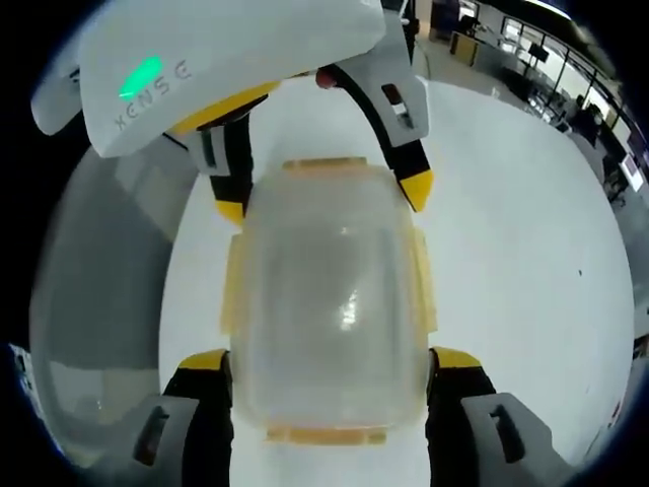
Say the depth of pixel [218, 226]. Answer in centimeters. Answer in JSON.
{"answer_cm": 22.0}

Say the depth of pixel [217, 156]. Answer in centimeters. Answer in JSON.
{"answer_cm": 10.1}

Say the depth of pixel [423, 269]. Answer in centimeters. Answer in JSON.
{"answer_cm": 10.6}

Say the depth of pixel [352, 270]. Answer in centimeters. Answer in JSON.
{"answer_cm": 9.9}

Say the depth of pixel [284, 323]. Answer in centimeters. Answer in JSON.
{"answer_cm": 9.1}

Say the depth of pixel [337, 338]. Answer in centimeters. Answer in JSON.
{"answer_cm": 8.7}

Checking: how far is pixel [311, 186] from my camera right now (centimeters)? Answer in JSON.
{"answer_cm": 12.0}

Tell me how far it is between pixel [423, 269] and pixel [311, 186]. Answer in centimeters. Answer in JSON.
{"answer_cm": 7.8}

